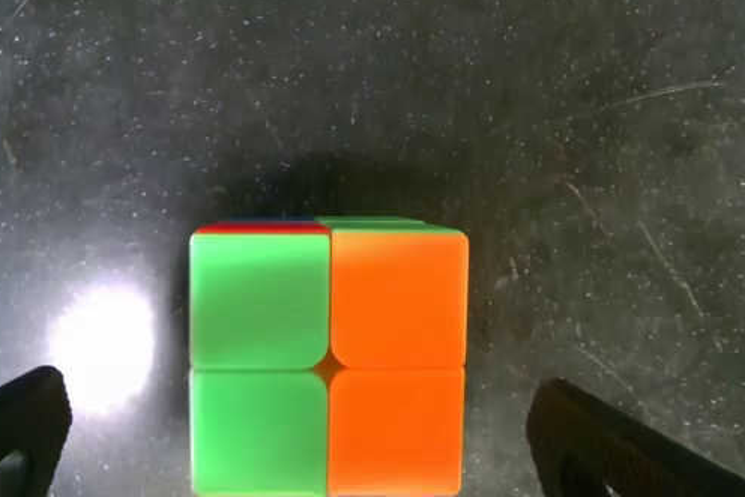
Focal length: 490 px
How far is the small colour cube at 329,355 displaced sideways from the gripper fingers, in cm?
right 0.5 cm
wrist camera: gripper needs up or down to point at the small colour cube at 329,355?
up
